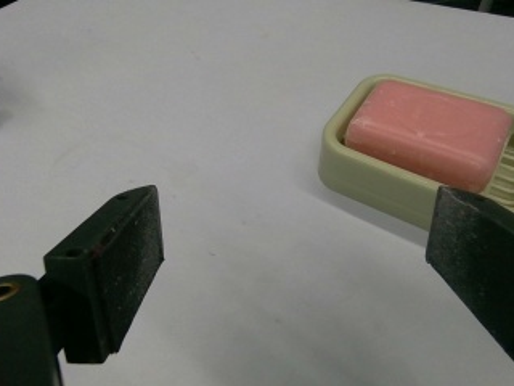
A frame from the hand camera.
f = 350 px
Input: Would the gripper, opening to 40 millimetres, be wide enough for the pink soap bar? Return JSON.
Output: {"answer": false}
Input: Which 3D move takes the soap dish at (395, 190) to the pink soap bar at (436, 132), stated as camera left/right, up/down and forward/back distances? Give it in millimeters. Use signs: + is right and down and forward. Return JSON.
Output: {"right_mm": 18, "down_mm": -30, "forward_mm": -9}
